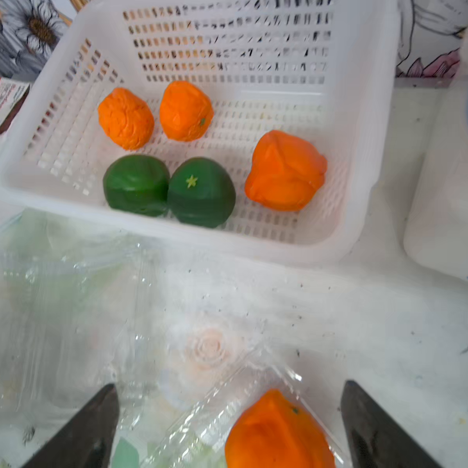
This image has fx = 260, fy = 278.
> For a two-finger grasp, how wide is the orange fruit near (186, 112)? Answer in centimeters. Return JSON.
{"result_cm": 6.1}
